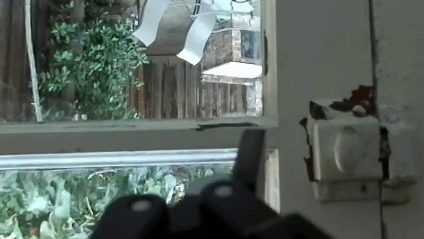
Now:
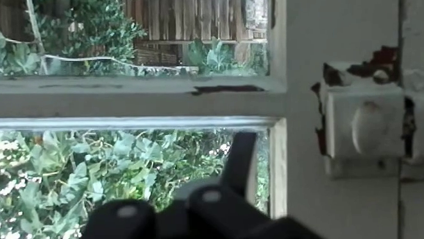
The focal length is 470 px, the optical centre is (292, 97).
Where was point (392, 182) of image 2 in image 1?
[375, 205]
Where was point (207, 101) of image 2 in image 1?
[209, 135]
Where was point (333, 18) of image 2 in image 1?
[316, 63]
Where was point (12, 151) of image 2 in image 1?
out of view
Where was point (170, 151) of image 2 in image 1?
out of view
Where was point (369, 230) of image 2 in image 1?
out of view
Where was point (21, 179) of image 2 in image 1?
out of view
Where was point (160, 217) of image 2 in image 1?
on the gripper
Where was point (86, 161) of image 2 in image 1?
out of view
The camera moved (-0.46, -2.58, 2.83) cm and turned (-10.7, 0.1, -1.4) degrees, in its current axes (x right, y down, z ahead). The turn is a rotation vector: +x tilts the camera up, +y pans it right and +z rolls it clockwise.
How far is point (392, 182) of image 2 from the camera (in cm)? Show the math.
In image 1: (375, 205)
Lens distortion: small
With the camera's turn undone = (375, 205) rotated by (10.7, -0.1, 1.4) degrees = (371, 117)
Disparity in y = 117 - 182 = -65 px
Pixels from centre = 117 - 97 = 20 px
Depth = (focal length * move down - pixels from centre * move ahead) / disparity = (470 * (-2.58) - 20 * 2.83) / (-65) = (-1212.6 - 56.6) / (-65) = -1269.2 / (-65) = 19.5 cm
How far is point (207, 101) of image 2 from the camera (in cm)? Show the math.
In image 1: (209, 135)
Lens distortion: small
With the camera's turn undone = (209, 135) rotated by (10.7, -0.1, 1.4) degrees = (208, 45)
Disparity in y = 45 - 101 = -56 px
Pixels from centre = 45 - 97 = -52 px
Depth = (focal length * move down - pixels from centre * move ahead) / disparity = (470 * (-2.58) - (-52) * 2.83) / (-56) = (-1212.6 - (-147.16)) / (-56) = -1065.44 / (-56) = 19.0 cm
